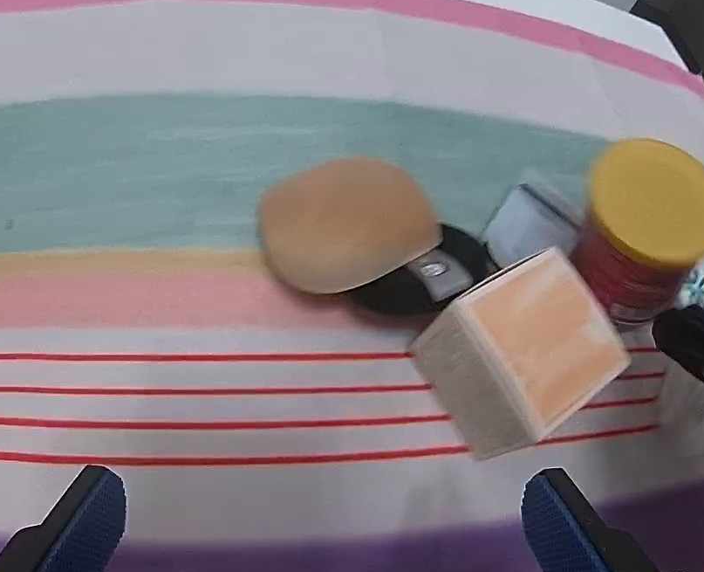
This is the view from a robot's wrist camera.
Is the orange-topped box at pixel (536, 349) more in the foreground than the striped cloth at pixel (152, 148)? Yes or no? Yes.
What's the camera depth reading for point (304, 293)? Around 20.0 cm.
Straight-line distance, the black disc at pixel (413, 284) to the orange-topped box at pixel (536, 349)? Around 4.6 cm.
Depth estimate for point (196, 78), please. Around 23.8 cm.
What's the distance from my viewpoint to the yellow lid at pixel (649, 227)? Around 17.0 cm.
